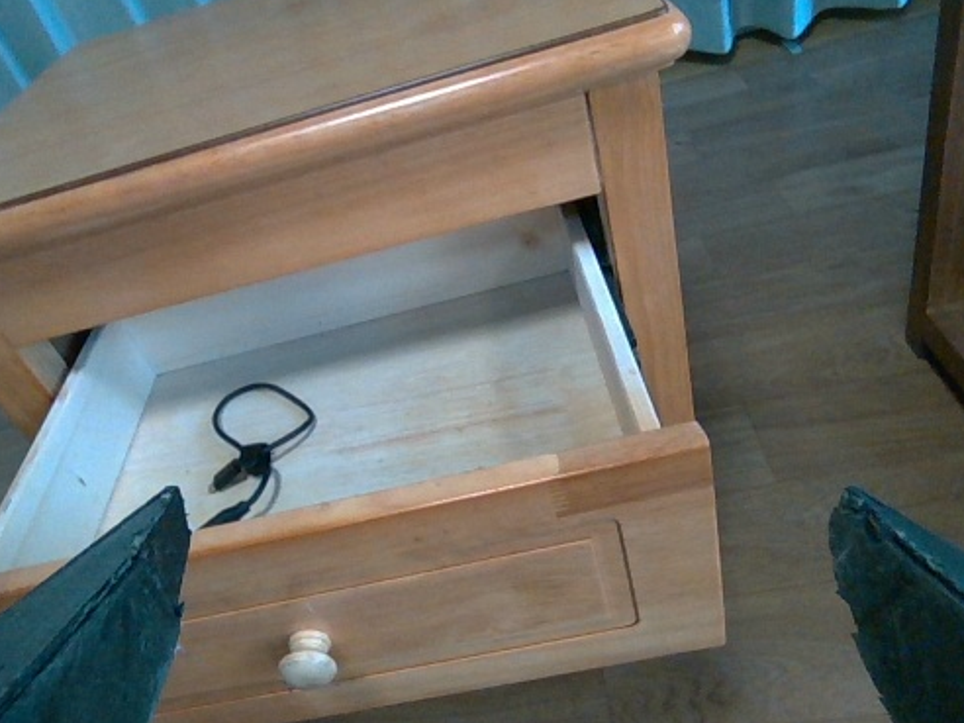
What's the horizontal offset of the round knob at (306, 655) from the tool tip in this view?
About 61 millimeters left, I think.
Operator here: in the gripper camera, should I jog up or down to aim at the round knob at (306, 655)?
Move down in the image.
How far should I advance the hand so its fingertips are level with the round knob at (306, 655)?
142 millimeters more.
